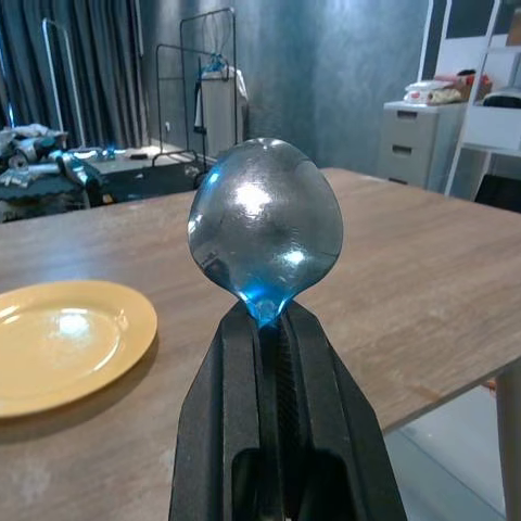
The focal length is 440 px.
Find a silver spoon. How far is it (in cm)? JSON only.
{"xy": [266, 223], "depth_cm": 11.0}
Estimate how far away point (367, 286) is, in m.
0.511
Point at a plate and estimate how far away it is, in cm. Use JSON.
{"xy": [33, 345], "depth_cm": 40.9}
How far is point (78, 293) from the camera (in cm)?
49.0
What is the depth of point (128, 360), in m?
0.378
